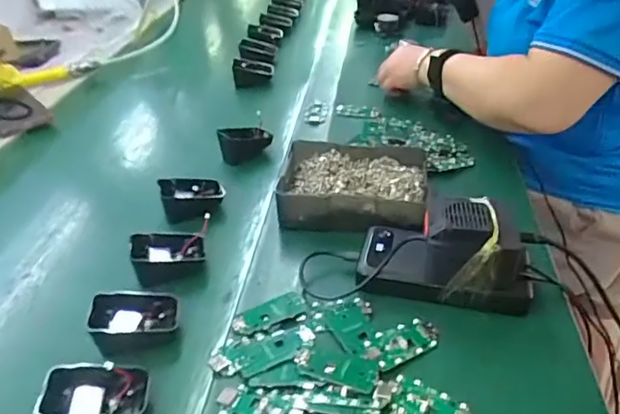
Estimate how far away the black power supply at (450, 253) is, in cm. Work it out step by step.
Endpoints: (357, 261), (533, 288)
Physical span ≈ 16.0 cm
Span in the image = √((533 - 357)² + (288 - 261)²) = 178 px
Focal length ≈ 530 px
Depth = focal length · physical span / span in the image = 530 · 16.0 / 178 = 47.6 cm
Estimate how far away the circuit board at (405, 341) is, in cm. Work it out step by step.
Endpoints: (366, 356), (433, 325)
Physical span ≈ 6.0 cm
Span in the image = √((433 - 366)² + (356 - 325)²) = 74 px
Depth = focal length · physical span / span in the image = 530 · 6.0 / 74 = 43.0 cm
